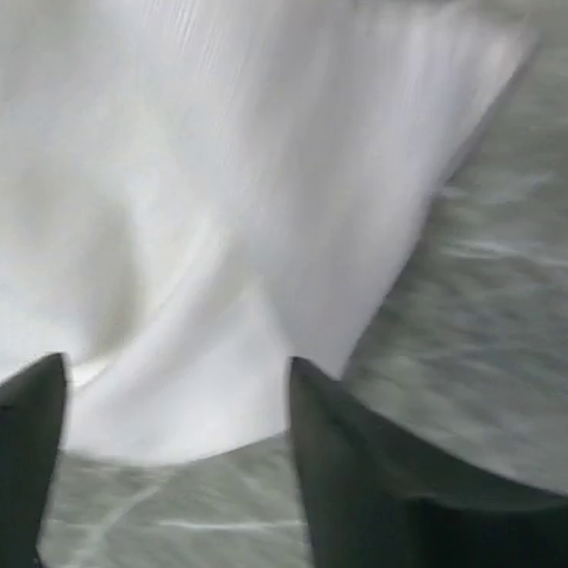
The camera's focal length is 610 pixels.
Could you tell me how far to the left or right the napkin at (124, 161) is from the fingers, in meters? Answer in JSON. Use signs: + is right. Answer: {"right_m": -0.023}
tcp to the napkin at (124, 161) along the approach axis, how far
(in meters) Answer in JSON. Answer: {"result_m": 0.105}
